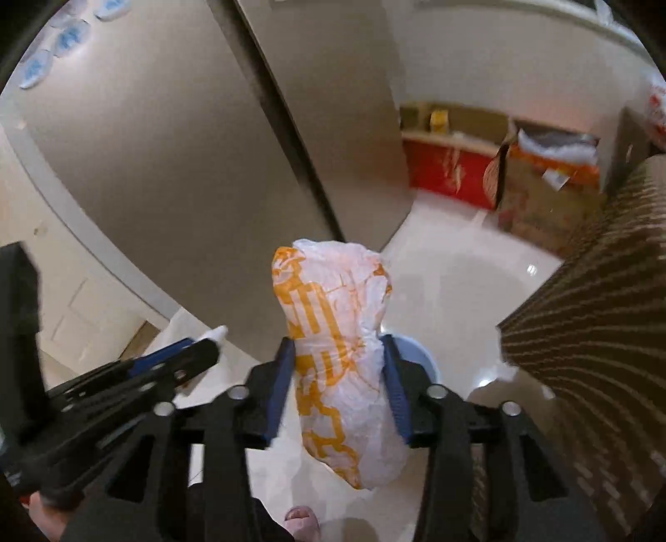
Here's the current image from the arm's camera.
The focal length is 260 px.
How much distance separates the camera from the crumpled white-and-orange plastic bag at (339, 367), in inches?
Approx. 4 in

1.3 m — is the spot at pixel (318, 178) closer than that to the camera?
Yes

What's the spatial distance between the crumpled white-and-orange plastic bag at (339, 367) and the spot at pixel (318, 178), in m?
Approx. 0.62 m

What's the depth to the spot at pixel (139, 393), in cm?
Approx. 7 cm

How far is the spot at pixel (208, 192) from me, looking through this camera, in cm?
Approx. 45 cm

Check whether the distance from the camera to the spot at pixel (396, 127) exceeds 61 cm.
Yes

